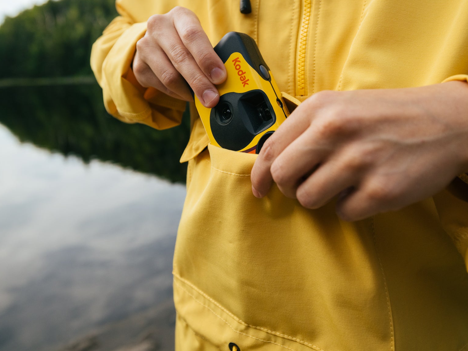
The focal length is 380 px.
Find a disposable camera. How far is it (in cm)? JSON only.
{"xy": [243, 98], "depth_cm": 23.6}
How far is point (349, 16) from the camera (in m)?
0.242
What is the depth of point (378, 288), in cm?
21.0
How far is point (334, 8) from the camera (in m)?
0.246
